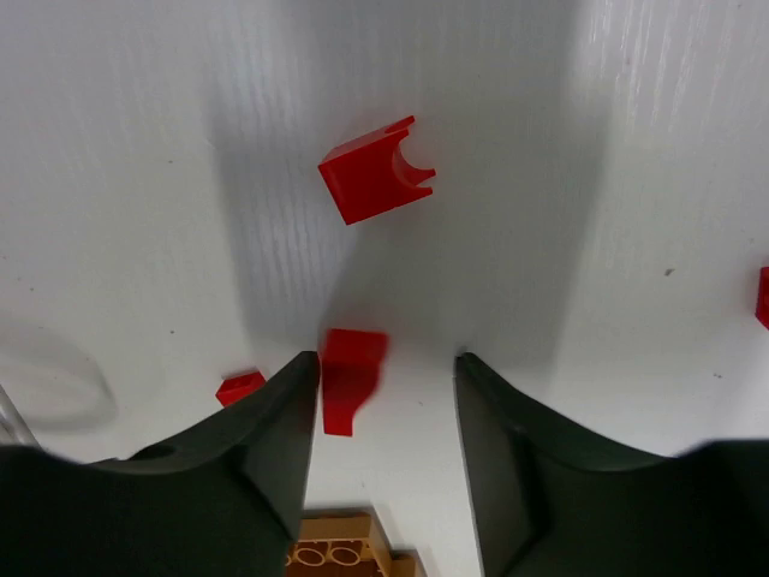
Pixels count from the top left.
- how far do I still have to push forward to be even with the red lego located at (369, 179)
Use metres. Format: JSON
- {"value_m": 0.009}
